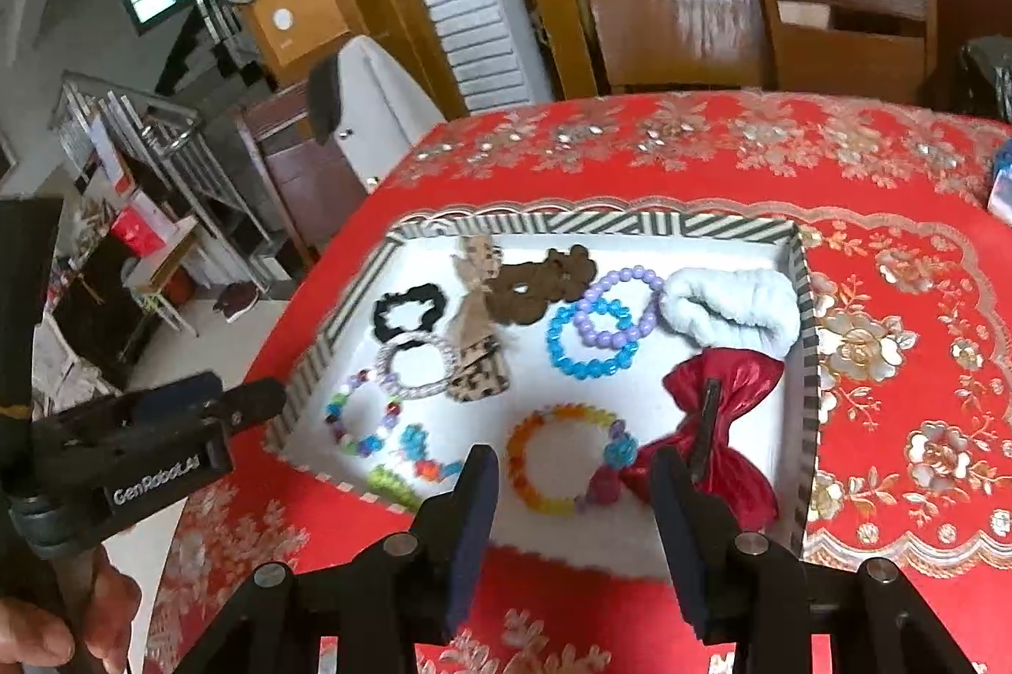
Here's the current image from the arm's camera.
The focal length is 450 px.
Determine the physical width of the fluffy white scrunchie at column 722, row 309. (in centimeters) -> Approximately 4.4 centimeters.
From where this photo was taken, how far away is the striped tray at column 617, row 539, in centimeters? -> I'd say 21.0 centimeters.
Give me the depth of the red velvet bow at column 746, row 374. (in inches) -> The red velvet bow at column 746, row 374 sits about 8.9 inches away.
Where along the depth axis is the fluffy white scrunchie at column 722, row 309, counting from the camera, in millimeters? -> The camera is 237 millimeters from the fluffy white scrunchie at column 722, row 309.
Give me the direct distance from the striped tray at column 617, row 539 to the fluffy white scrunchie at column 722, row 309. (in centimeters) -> Close to 13.4 centimeters.
